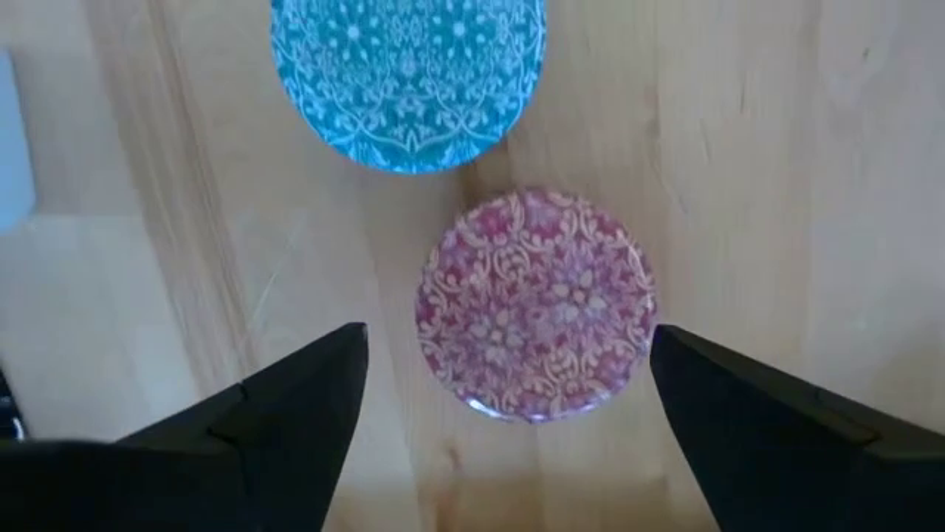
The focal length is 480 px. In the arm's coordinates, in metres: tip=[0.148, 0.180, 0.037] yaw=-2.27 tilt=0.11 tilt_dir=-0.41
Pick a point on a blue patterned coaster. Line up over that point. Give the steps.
Blue patterned coaster: pixel (409, 74)
Going straight down, the gripper lands at: (515, 331)
Offset right in the image ≈ -0.024 m
Offset up in the image ≈ 0.060 m
Image right, in the arm's axes = (cos(yaw), sin(yaw)) = (cos(-2.27), sin(-2.27)) = (-0.644, -0.765)
Image up, in the arm's axes = (-sin(yaw), cos(yaw)) = (0.765, -0.644)
Move = offset right × image right + offset up × image up = -0.024 × (-0.644, -0.765) + 0.060 × (0.765, -0.644) = (0.061, -0.020) m
New position = tip + move = (0.148, 0.180) + (0.061, -0.020) = (0.209, 0.160) m
Distance to move = √(0.061² + (-0.020)²) = 0.064 m
Lined up before the move (within 0.02 m)? 0.064 ≥ 0.02, so no
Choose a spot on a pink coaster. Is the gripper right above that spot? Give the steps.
Pink coaster: pixel (535, 302)
Going straight down, the gripper lands at: (515, 331)
Offset right in the image ≈ 0.004 m
Offset up in the image ≈ 0.007 m
Image right, in the arm's axes = (cos(yaw), sin(yaw)) = (cos(-2.27), sin(-2.27)) = (-0.644, -0.765)
Image up, in the arm's axes = (-sin(yaw), cos(yaw)) = (0.765, -0.644)
Move = offset right × image right + offset up × image up = 0.004 × (-0.644, -0.765) + 0.007 × (0.765, -0.644) = (0.003, -0.008) m
New position = tip + move = (0.148, 0.180) + (0.003, -0.008) = (0.151, 0.172) m
Distance to move = √(0.003² + (-0.008)²) = 0.009 m
Lined up (within 0.02 m)? 0.009 < 0.02, so yes
